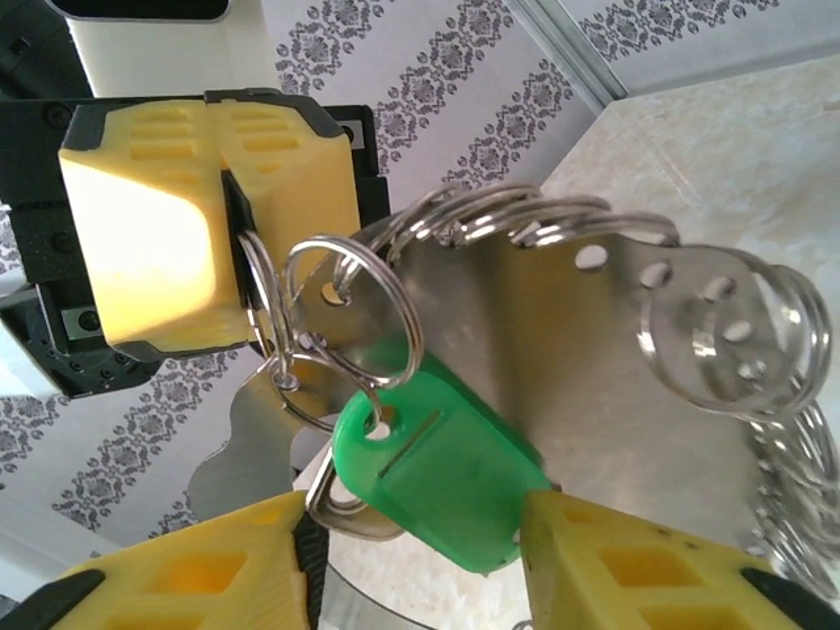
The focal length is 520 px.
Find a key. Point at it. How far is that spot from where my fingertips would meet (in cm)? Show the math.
Where the fingertips would meet: at (423, 515), depth ≈ 9.3 cm
Key: at (440, 465), depth ≈ 8.5 cm
Forward = object depth - fingertip depth = 8.5 - 9.3 = -0.8 cm
Right of the fingertips ≈ 0.3 cm
Down from the fingertips ≈ -1.2 cm
Total distance = sqrt(forward^2 + right^2 + down^2) = sqrt((-0.8)^2 + 0.3^2 + (-1.2)^2) = 1.5 cm
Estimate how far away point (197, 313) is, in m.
0.081
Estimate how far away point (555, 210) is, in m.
0.076
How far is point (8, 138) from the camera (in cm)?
12.1
